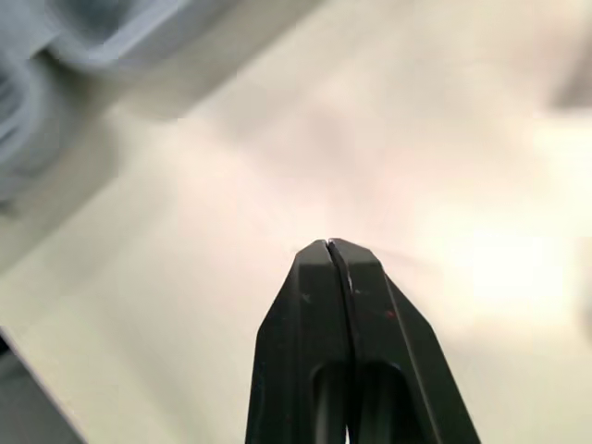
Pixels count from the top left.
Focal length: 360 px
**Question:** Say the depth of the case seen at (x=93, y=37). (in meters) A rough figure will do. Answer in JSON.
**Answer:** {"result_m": 0.10}

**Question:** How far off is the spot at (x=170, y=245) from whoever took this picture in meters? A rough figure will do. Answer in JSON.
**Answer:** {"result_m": 0.12}

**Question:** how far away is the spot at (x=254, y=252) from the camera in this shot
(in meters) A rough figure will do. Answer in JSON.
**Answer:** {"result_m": 0.11}

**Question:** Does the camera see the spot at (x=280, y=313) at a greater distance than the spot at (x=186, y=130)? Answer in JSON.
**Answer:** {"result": false}

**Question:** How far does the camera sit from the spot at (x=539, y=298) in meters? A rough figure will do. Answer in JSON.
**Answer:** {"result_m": 0.11}

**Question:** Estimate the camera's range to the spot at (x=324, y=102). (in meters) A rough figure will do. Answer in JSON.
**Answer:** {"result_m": 0.12}

